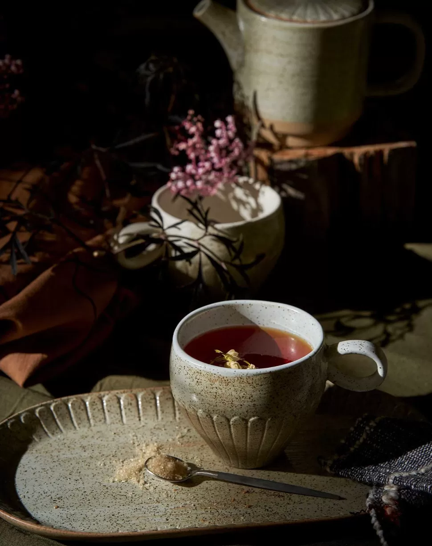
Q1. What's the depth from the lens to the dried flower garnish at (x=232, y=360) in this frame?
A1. Depth: 21.6 inches.

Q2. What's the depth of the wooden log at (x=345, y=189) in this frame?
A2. Depth: 33.9 inches.

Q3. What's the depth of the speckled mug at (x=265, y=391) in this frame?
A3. Depth: 20.6 inches.

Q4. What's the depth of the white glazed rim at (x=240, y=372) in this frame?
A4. Depth: 20.4 inches.

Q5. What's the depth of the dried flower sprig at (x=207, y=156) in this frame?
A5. Depth: 29.7 inches.

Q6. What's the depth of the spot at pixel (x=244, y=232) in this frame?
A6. Depth: 27.6 inches.

